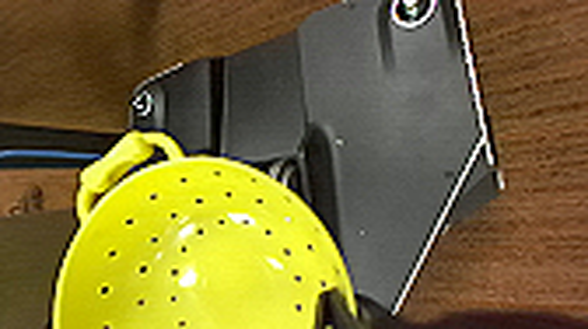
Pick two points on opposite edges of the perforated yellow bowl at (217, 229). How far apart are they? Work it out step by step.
Actual size ~ 10.2 cm
Opposite edges: (78, 229), (323, 229)
Size in pixels = 323 - 78 = 245 px
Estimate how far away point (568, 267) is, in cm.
56.1
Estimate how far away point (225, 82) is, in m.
0.632
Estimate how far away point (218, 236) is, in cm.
15.4
